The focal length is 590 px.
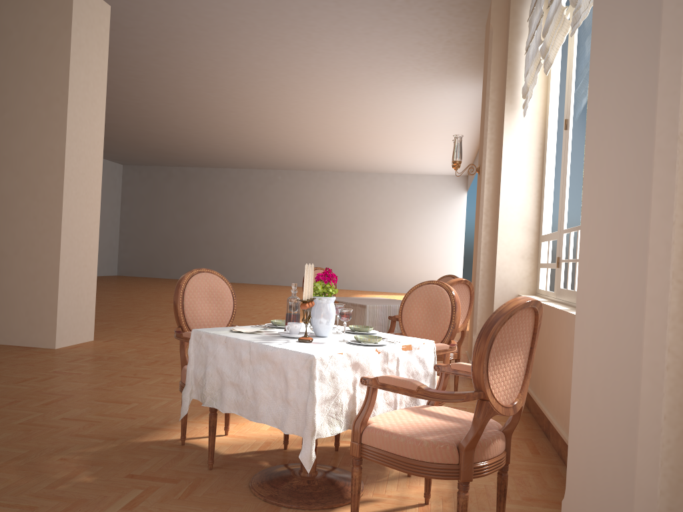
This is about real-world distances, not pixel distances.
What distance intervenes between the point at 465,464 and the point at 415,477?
94cm

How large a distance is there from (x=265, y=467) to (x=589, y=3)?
2.80m

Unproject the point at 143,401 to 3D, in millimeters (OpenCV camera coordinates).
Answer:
(-1332, 926, 3970)

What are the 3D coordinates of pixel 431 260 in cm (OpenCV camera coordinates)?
(301, -10, 1968)

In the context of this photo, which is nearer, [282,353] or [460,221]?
[282,353]

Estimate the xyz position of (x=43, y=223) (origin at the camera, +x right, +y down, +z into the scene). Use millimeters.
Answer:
(-2916, -386, 5778)

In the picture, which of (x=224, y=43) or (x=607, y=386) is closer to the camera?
(x=607, y=386)

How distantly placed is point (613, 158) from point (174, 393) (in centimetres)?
358

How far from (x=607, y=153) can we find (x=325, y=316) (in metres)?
1.42

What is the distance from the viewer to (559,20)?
143 inches

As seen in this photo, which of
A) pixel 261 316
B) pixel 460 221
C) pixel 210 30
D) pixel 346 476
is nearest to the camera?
pixel 346 476

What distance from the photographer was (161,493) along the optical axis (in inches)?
97.6

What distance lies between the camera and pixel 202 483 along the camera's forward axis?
2.61 m

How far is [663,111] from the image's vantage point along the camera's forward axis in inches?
43.2

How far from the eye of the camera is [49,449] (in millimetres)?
2945

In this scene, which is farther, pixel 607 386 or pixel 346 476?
pixel 346 476

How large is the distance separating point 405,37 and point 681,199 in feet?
24.1

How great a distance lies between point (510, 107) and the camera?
5154 mm

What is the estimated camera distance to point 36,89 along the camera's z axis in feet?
19.0

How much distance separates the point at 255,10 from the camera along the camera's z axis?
23.7ft

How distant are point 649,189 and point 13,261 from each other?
6061mm

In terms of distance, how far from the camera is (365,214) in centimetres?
2002

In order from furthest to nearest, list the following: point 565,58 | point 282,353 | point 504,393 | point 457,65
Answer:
point 457,65
point 565,58
point 282,353
point 504,393
